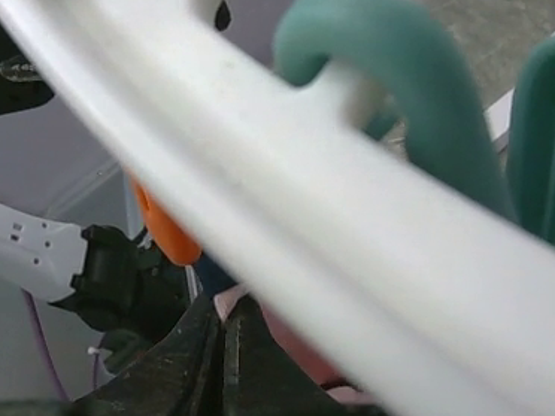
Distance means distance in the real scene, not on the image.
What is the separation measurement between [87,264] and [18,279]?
6.2cm

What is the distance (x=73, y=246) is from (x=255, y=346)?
1.537 feet

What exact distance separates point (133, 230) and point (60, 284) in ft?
0.796

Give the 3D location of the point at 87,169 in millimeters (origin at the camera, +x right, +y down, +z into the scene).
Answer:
(-282, -57, 857)

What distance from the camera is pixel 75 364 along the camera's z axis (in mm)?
708

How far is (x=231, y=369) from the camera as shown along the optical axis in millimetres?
89

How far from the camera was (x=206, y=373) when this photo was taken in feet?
0.284

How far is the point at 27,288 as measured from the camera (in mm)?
508

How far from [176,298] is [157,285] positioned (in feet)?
0.095

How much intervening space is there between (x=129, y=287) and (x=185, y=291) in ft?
0.331

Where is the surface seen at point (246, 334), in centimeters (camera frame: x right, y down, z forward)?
(-0.6, 2.2, 10.3)

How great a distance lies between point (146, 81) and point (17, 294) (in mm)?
880

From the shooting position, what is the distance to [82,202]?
846mm

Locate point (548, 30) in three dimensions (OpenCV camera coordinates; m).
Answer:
(0.240, -0.158, 0.533)

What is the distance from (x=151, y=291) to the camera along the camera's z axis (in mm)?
604

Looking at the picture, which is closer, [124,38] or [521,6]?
[124,38]

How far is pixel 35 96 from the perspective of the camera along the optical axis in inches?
10.73

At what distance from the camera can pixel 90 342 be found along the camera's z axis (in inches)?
27.93

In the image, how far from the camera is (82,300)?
52.5 cm
